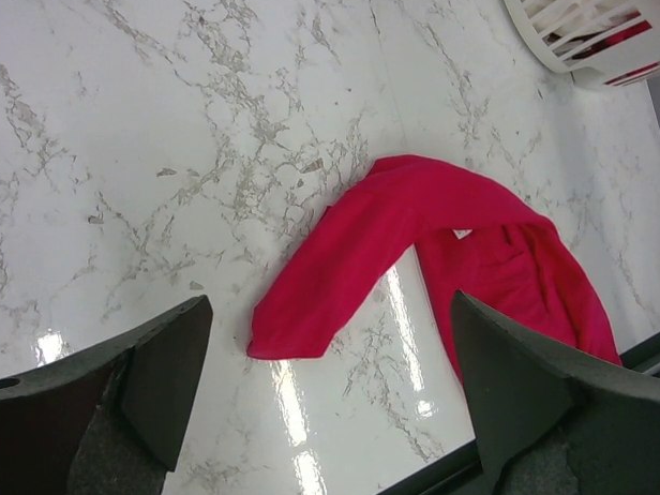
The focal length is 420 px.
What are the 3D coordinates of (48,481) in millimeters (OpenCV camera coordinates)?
(-46, 38, 68)

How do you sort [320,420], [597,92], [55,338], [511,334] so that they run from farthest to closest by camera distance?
[597,92] > [320,420] > [55,338] > [511,334]

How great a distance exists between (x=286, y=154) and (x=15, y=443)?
33.4 centimetres

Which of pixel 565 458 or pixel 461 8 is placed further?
pixel 461 8

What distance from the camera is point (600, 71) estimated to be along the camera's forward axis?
53.0cm

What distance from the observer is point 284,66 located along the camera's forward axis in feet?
1.267

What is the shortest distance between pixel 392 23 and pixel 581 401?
0.466m

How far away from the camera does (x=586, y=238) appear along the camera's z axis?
1.788 feet

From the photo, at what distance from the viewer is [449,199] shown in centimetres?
40.2

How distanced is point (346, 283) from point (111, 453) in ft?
0.887

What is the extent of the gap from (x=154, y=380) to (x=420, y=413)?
345 millimetres

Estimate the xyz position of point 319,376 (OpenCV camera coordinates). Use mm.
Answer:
(-9, 111, 359)

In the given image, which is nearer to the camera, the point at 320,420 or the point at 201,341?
the point at 201,341

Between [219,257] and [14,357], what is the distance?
0.484 feet

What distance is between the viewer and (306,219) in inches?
14.75

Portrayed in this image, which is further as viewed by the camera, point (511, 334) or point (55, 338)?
point (55, 338)

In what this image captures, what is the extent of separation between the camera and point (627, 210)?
596 millimetres

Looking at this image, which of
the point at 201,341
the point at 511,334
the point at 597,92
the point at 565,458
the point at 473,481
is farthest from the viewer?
the point at 597,92

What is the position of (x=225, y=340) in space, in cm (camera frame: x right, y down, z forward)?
(-8.2, 7.3, 32.9)

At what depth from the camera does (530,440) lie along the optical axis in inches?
3.51

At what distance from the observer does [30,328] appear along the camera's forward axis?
276 millimetres

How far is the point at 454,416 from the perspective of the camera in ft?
1.362

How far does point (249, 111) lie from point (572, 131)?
44.9 cm
